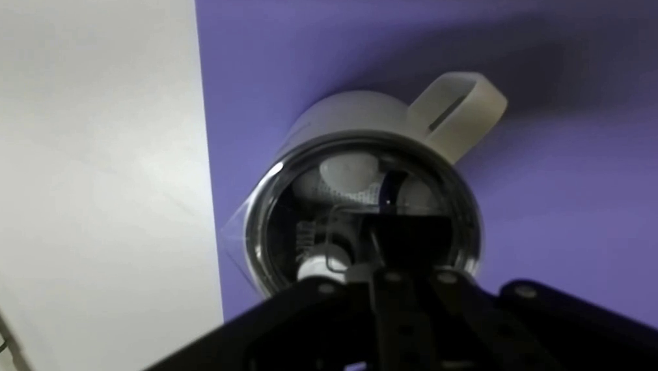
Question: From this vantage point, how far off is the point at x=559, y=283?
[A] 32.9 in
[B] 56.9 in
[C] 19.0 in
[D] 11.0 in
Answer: [D]

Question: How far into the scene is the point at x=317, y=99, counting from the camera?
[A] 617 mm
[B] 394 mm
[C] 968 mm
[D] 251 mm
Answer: [D]

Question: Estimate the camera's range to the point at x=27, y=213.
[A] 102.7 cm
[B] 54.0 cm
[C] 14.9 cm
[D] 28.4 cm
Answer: [D]

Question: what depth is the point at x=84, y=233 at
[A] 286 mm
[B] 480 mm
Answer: [A]

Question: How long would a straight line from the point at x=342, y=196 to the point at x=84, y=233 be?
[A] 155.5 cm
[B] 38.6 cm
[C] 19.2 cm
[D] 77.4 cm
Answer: [C]

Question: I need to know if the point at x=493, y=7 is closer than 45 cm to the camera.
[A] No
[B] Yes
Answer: [B]

